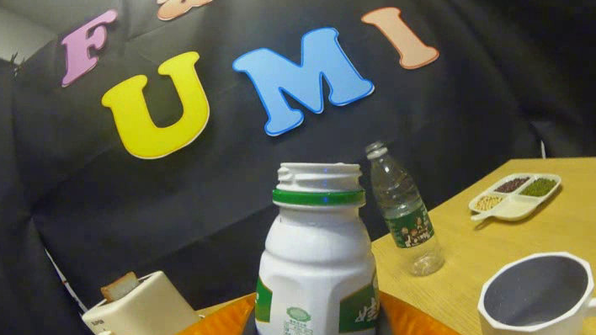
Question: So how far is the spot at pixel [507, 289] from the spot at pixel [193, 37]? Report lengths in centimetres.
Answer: 95.7

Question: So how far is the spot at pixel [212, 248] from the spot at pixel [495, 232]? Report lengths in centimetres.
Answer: 65.1

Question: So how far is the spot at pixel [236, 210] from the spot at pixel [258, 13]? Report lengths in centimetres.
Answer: 70.8

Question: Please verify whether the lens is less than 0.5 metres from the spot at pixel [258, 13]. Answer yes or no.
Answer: no

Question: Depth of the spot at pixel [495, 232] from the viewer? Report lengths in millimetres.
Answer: 377

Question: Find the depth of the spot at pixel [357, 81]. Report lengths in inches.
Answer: 30.3

